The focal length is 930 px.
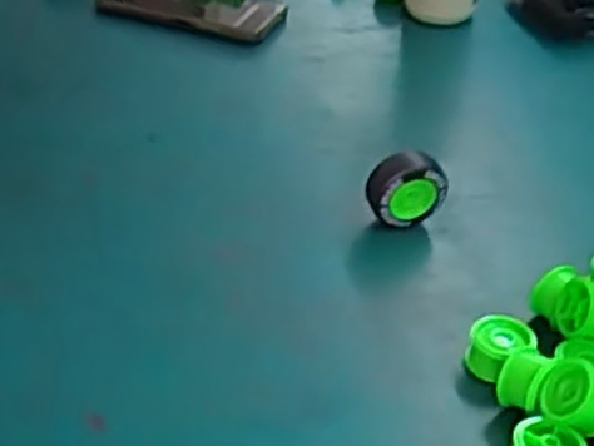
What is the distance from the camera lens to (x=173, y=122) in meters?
0.717

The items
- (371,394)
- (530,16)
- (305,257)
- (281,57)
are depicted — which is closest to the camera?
(371,394)

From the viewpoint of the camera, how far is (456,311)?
22.17 inches

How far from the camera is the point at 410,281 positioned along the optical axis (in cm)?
58.6

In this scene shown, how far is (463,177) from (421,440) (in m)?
0.250

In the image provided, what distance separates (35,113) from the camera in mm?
749

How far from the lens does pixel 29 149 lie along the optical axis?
689 mm

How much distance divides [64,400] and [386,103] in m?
0.381

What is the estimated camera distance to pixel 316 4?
92.7 cm

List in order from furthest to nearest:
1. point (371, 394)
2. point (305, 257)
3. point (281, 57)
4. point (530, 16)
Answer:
point (530, 16)
point (281, 57)
point (305, 257)
point (371, 394)

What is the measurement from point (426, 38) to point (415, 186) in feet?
1.002

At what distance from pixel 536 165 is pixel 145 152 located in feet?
0.962

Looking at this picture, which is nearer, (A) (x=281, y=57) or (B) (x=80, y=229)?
(B) (x=80, y=229)

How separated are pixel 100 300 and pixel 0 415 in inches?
4.00

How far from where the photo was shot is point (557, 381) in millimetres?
471

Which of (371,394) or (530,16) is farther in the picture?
(530,16)

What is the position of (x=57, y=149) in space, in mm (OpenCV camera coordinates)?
(-181, -55, 692)

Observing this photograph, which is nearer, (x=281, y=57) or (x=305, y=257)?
(x=305, y=257)

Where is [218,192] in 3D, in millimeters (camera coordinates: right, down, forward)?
(-56, -21, 659)

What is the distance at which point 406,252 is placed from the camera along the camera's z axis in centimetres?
61.1

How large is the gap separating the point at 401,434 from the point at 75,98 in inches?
17.16

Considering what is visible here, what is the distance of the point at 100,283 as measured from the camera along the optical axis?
567 millimetres

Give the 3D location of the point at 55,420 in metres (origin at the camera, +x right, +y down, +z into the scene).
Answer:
(-0.128, 0.105, 0.479)
